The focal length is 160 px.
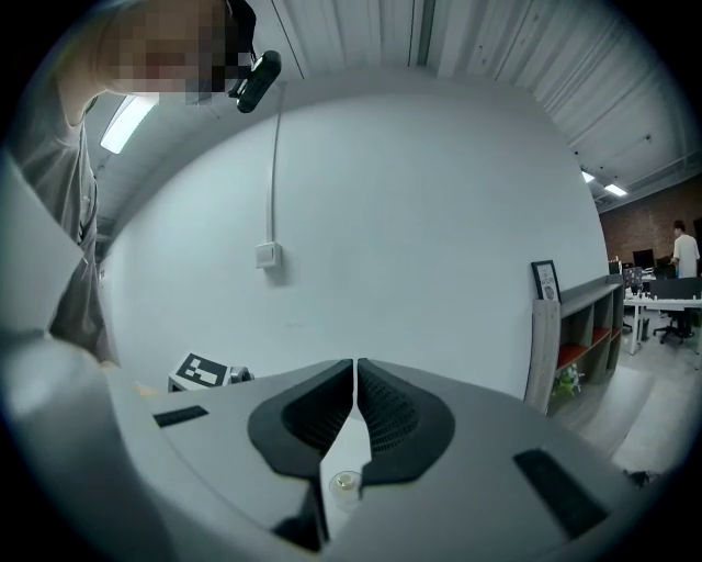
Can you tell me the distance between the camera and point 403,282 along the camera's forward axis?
0.535 metres

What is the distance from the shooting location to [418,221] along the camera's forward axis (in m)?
0.536

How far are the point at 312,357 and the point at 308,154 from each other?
2.697ft

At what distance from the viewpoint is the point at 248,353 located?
0.609 m

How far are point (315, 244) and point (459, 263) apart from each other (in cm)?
50.8

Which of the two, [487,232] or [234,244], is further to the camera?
[234,244]

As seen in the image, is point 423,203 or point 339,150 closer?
point 423,203

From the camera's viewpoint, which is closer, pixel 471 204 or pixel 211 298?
pixel 471 204

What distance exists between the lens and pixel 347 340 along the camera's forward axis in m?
0.550

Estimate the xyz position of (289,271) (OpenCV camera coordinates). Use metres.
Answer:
(-0.234, -0.031, 0.588)

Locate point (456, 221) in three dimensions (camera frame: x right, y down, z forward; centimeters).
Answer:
(37.2, -21.1, 52.0)

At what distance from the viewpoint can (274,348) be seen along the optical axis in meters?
0.589

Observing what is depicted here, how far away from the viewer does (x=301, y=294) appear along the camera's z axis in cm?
57.8

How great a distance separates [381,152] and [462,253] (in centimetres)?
49.8

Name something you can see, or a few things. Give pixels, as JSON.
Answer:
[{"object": "container", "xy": [346, 481]}]

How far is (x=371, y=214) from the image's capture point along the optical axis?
556mm

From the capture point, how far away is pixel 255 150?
649 millimetres

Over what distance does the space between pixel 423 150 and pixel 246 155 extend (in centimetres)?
85.8
